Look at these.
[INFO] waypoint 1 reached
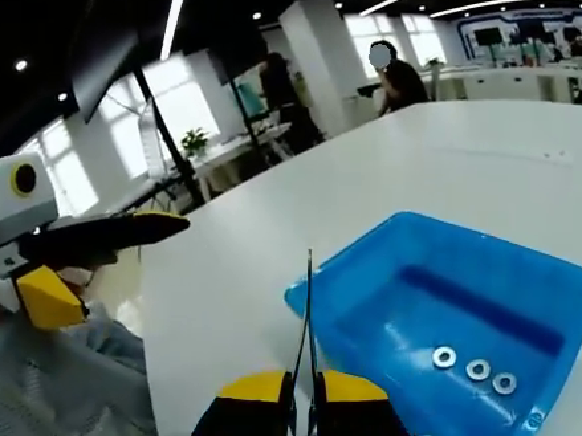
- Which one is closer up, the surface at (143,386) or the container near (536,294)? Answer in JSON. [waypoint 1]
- {"answer": "container near (536,294)"}
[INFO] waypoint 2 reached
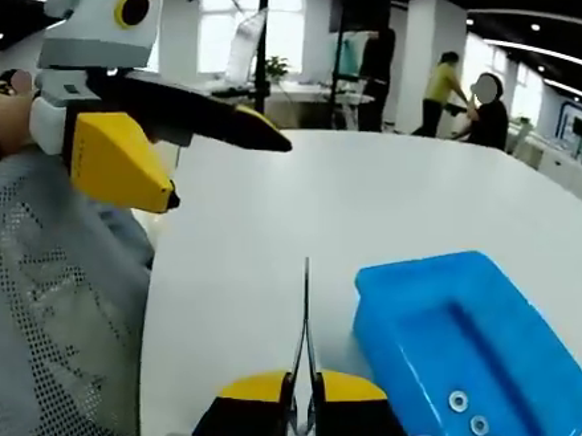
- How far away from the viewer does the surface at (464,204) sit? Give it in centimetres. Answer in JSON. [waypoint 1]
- {"answer_cm": 28.5}
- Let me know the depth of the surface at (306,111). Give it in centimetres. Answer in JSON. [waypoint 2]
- {"answer_cm": 275.5}
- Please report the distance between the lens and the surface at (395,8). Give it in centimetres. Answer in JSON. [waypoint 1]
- {"answer_cm": 445.4}
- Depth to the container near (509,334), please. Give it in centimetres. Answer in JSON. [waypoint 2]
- {"answer_cm": 14.7}
